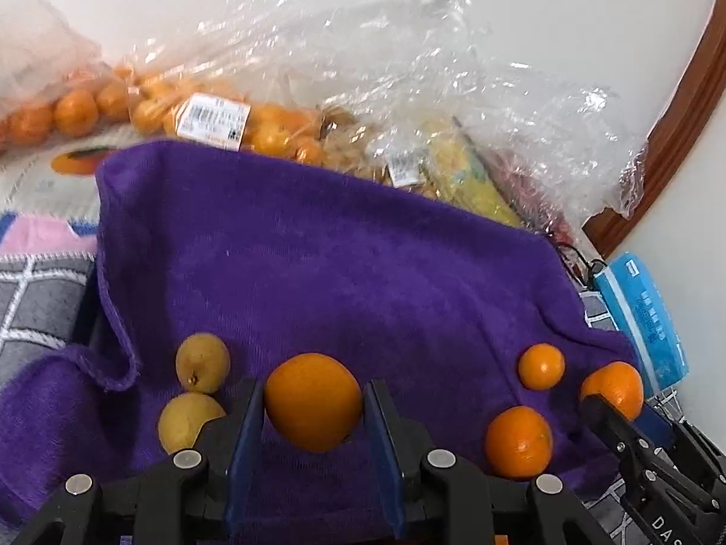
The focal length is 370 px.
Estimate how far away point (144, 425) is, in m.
0.133
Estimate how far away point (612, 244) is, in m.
0.497
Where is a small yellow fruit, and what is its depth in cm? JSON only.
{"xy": [184, 416], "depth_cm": 12.1}
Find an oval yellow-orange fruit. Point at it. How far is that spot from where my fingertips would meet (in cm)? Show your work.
Where the fingertips would meet: pixel (310, 391), depth ≈ 13.1 cm
Oval yellow-orange fruit: pixel (313, 397), depth ≈ 11.1 cm
Forward = object depth - fingertip depth = 11.1 - 13.1 = -2.0 cm
Right of the fingertips ≈ 0.1 cm
Down from the fingertips ≈ -0.3 cm
Distance = √(forward² + right² + down²) = √((-2.0)² + 0.1² + (-0.3)²) = 2.0 cm
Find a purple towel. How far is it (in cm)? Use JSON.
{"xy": [287, 260], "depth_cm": 21.5}
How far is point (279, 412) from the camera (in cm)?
11.3
